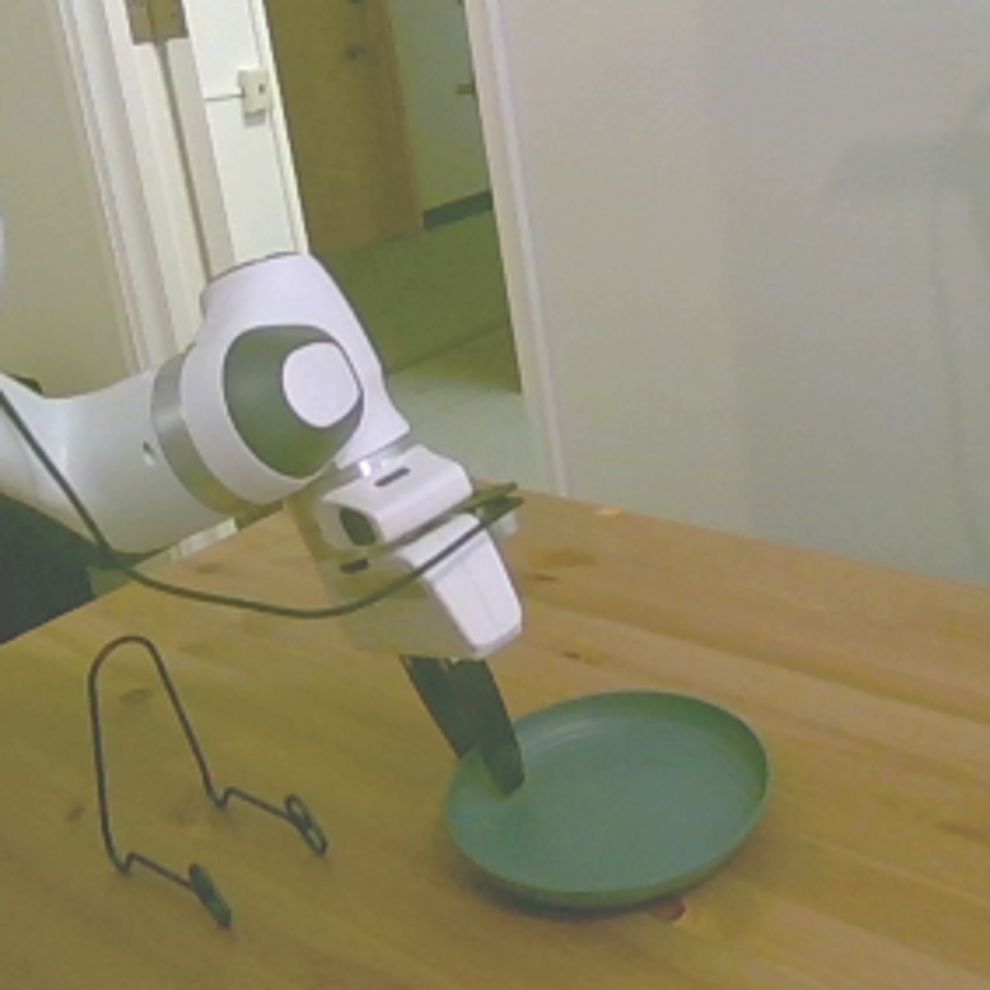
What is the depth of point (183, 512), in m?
0.731
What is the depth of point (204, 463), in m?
0.709
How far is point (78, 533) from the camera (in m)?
0.741
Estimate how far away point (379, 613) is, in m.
0.851
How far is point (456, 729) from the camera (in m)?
0.863
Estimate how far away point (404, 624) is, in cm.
82.4
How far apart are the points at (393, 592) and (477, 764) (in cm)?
13.3
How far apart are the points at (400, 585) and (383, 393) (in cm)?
11.4
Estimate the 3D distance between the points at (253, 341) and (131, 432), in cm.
8.0
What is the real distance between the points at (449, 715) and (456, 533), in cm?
16.0
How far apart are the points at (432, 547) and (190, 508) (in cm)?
13.1
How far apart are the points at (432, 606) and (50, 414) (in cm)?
23.3
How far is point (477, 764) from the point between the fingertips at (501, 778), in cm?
2.2
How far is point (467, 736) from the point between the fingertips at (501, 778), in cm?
3.4
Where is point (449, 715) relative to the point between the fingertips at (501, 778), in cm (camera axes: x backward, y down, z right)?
-1.0, -3.6, -3.4
